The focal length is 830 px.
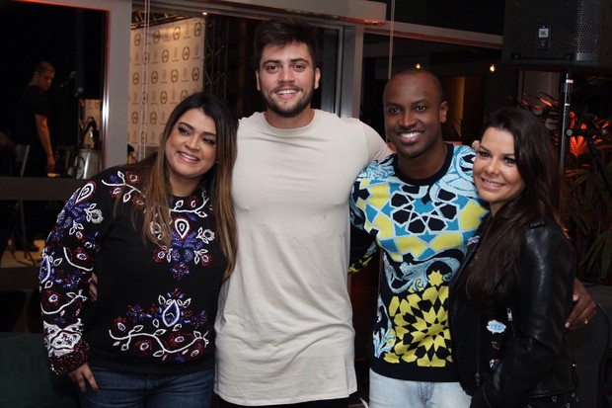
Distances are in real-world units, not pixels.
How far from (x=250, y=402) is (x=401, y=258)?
66 centimetres

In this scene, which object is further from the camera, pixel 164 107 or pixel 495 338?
pixel 164 107

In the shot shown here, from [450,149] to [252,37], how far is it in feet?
8.98

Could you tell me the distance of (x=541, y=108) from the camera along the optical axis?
18.9ft

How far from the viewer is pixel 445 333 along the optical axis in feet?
8.10

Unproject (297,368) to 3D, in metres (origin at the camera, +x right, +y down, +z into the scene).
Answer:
(-0.03, 0.51, 2.58)

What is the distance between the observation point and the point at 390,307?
2518 mm

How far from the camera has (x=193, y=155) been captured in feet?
8.20

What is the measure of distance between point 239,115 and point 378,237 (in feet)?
9.30

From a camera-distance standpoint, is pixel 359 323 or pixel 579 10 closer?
pixel 579 10

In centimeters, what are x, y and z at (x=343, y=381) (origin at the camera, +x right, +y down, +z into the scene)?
(12, 56, 262)

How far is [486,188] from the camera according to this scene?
223 cm

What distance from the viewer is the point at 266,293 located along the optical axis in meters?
2.56

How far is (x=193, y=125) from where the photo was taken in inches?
99.7

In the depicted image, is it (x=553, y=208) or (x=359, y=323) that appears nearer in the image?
(x=553, y=208)

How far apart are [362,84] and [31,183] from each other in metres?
2.24

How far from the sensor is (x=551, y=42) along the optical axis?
3.89m

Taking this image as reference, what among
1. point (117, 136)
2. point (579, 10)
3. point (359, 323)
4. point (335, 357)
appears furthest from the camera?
point (359, 323)

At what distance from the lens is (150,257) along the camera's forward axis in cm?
242

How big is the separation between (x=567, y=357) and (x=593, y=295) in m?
1.49

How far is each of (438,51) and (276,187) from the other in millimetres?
3703

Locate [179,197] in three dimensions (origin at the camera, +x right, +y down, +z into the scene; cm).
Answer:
(-39, -2, 254)

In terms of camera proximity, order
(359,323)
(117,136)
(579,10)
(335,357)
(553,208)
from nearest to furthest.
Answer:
(553,208), (335,357), (579,10), (117,136), (359,323)
